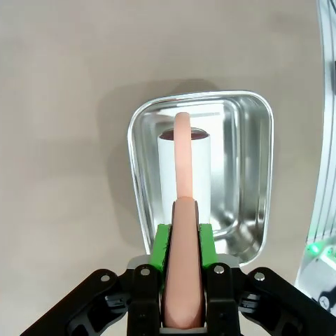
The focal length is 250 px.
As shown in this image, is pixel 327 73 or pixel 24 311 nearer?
pixel 24 311

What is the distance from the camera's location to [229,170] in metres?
0.278

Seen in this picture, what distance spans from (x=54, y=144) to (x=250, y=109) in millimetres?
195

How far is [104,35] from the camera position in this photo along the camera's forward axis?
212mm

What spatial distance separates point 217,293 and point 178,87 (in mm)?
200

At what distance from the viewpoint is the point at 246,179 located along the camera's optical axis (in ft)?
0.880

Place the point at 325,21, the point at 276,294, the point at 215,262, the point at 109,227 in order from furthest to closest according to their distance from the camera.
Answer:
the point at 325,21, the point at 109,227, the point at 215,262, the point at 276,294

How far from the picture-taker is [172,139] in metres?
0.187

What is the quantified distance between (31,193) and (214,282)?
22.7 cm

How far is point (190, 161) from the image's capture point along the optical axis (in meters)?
0.167

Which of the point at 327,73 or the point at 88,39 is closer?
the point at 88,39

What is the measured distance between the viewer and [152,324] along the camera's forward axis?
0.074m

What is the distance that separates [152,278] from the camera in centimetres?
9.7

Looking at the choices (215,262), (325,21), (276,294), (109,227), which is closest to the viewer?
(276,294)

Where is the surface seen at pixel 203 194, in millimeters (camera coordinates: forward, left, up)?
(199, -28, -21)

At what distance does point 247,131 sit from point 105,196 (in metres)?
0.162

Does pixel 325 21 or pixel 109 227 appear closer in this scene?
pixel 109 227

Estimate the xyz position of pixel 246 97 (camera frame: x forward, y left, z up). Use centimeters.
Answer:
(20.5, -6.7, 6.1)

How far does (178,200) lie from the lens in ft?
0.539

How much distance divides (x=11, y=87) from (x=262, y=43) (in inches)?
10.33

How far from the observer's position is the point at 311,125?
283 millimetres

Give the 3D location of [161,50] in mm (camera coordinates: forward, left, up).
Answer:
(227, 7, 112)

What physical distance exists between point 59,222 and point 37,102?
5.15 inches
